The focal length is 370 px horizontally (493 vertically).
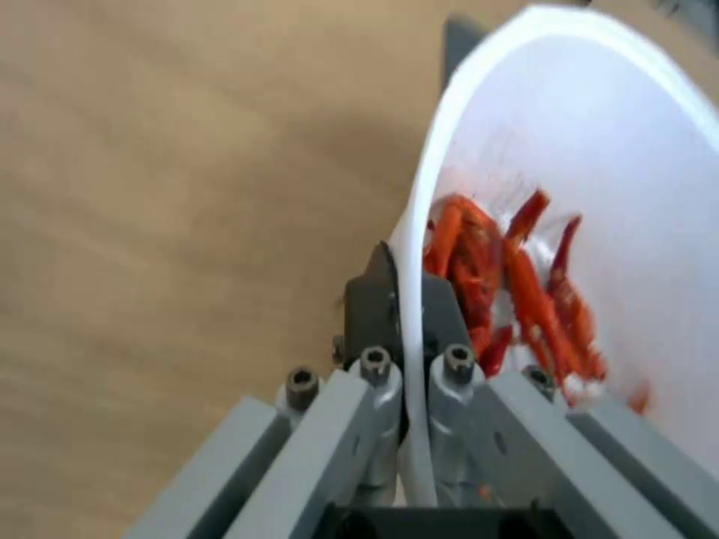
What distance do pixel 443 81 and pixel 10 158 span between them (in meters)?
0.28

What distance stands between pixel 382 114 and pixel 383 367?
0.629 ft

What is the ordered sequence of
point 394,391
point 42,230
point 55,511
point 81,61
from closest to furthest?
point 394,391 → point 55,511 → point 42,230 → point 81,61

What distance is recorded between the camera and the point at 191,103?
0.684ft

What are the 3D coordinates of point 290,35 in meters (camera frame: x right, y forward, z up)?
(-0.048, 0.252, 0.122)

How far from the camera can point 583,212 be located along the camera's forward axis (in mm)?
217

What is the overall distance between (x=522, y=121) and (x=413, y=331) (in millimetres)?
128

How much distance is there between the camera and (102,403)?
0.488 feet

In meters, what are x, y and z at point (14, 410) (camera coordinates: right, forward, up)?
(-0.133, 0.138, -0.041)

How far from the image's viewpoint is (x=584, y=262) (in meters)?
0.23

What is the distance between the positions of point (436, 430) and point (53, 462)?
0.14 m

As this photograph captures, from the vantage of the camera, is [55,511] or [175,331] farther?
[175,331]

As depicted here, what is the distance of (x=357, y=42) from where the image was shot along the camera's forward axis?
0.28 m

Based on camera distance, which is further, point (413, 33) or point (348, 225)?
point (413, 33)

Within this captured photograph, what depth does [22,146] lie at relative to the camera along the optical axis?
0.17 metres

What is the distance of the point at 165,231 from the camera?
180mm

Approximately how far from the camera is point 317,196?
0.22 meters

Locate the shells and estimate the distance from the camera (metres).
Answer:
(516,292), 0.213 metres
